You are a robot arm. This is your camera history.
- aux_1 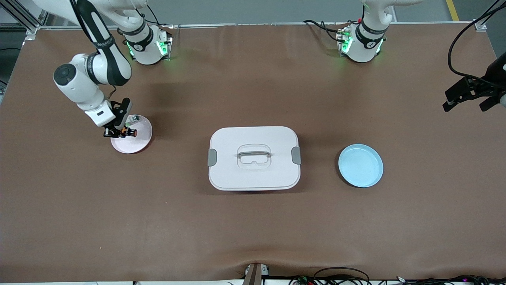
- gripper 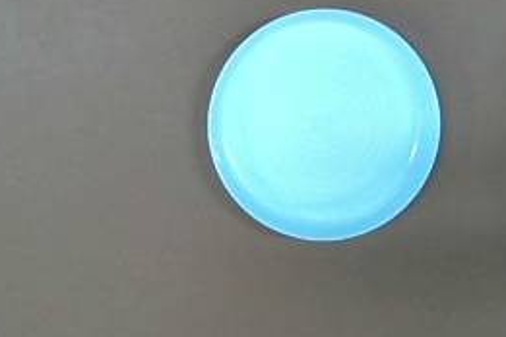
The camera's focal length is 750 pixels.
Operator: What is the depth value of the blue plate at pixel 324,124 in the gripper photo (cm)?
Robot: 61 centimetres
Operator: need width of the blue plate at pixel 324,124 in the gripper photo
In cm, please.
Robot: 19 centimetres
